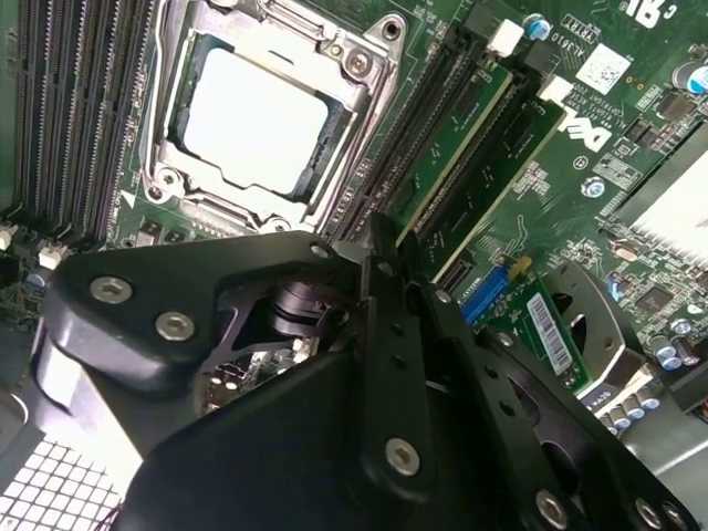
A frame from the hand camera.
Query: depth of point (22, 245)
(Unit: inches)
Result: About 6.9 inches from the camera.
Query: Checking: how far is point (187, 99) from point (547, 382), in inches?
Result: My estimate is 5.5 inches.
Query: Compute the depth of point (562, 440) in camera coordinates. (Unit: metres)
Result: Roughly 0.097 metres from the viewpoint.
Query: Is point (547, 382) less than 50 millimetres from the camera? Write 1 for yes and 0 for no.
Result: 0
